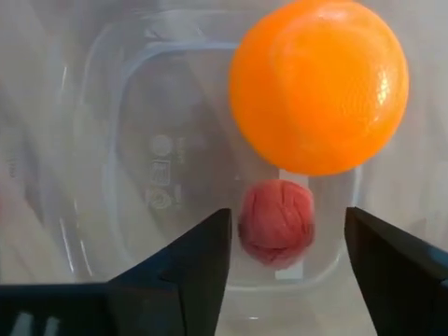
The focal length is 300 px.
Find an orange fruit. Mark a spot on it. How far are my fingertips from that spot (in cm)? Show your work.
Where the fingertips would meet: pixel (292, 222), depth ~ 10.9 cm
Orange fruit: pixel (318, 84), depth ~ 7.8 cm
Forward = object depth - fingertip depth = 7.8 - 10.9 = -3.1 cm
Right of the fingertips ~ 0.4 cm
Down from the fingertips ~ -4.1 cm
Straight-line distance = sqrt(forward**2 + right**2 + down**2) = sqrt((-3.1)**2 + 0.4**2 + (-4.1)**2) = 5.2 cm
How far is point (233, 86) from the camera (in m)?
0.086
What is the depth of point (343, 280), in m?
0.141
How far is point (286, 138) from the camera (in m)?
0.084
